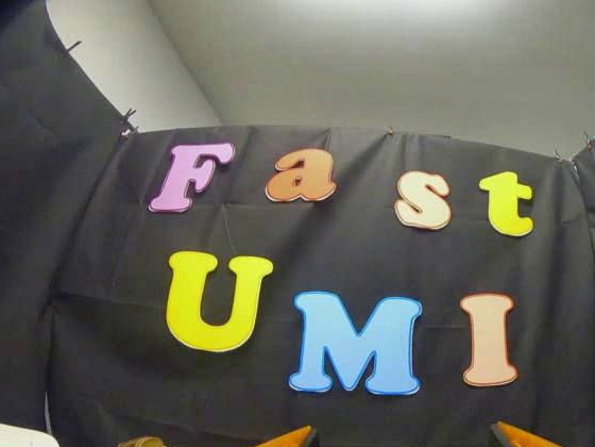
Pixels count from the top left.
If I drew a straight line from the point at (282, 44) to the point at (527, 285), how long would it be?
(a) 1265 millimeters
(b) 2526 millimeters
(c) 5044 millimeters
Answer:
(b) 2526 millimeters
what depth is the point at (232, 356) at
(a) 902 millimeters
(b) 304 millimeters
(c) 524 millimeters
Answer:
(a) 902 millimeters
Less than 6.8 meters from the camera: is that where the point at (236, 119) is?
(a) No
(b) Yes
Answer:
(b) Yes
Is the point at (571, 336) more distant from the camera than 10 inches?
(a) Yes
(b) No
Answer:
(a) Yes
